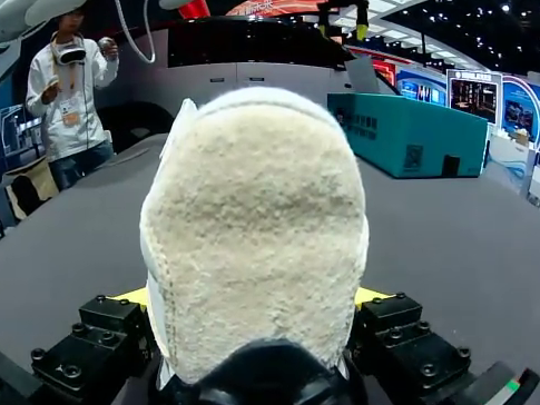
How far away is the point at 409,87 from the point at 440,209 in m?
6.829

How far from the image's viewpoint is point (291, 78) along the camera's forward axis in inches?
90.18

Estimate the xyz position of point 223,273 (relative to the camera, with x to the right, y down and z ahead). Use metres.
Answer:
(-0.012, 0.018, 0.058)

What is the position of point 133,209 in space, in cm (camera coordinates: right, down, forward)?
(-17.2, 0.9, 26.2)

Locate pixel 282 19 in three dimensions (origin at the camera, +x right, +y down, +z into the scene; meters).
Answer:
(0.190, -2.040, 2.057)

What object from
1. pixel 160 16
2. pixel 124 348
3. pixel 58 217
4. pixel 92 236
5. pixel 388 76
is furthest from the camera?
pixel 388 76

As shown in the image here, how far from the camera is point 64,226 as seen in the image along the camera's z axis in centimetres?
21.5

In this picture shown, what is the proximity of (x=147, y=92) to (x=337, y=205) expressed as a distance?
273.0cm

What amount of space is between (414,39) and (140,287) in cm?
769.4

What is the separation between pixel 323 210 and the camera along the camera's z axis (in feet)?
0.203

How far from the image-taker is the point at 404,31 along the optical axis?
4.420m

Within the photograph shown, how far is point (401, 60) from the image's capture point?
15.792 ft

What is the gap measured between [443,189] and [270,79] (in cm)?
234.2

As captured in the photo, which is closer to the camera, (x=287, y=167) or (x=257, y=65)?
(x=287, y=167)

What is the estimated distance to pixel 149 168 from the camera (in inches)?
16.84

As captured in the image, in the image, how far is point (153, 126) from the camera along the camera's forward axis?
227.0 centimetres

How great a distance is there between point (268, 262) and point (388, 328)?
53 mm

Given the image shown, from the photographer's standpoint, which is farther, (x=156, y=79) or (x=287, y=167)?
(x=156, y=79)

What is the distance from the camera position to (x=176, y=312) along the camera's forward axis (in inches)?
2.29

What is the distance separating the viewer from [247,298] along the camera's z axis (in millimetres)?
58

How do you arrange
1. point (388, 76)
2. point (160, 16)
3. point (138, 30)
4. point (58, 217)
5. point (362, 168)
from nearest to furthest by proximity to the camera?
1. point (58, 217)
2. point (362, 168)
3. point (138, 30)
4. point (160, 16)
5. point (388, 76)

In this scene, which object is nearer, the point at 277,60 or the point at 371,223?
the point at 371,223

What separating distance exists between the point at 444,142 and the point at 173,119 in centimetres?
250.0
